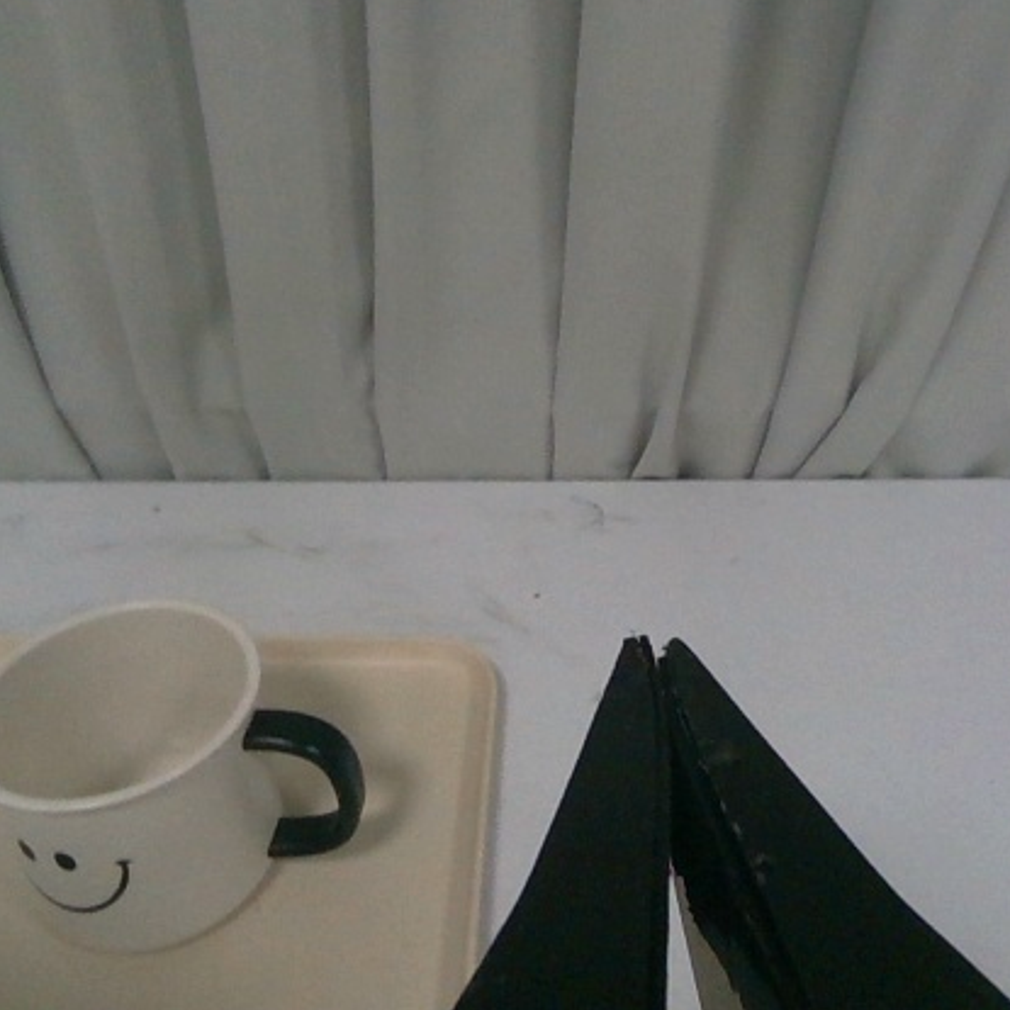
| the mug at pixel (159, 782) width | 88 mm. |
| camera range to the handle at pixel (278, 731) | 317 mm. |
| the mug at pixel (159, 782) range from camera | 287 mm. |
